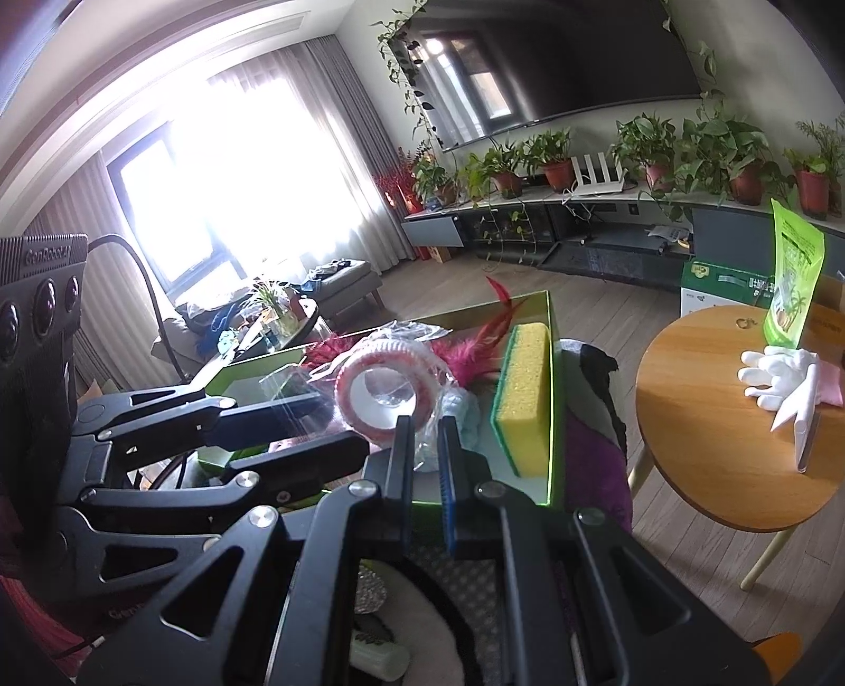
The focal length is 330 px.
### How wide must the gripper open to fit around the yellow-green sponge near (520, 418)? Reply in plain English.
3.4 centimetres wide.

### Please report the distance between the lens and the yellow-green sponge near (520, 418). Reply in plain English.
Around 17.3 centimetres.

